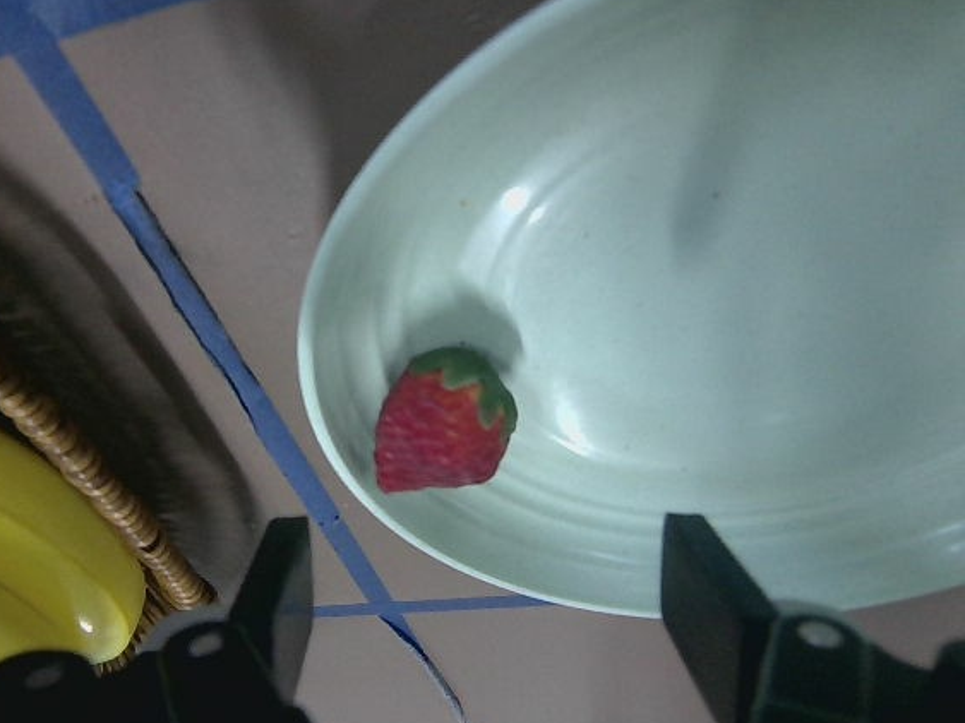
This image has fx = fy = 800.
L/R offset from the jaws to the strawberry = left 0.3 inches
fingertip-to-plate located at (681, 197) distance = 3.0 inches
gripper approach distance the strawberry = 1.1 inches
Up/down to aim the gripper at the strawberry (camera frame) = up
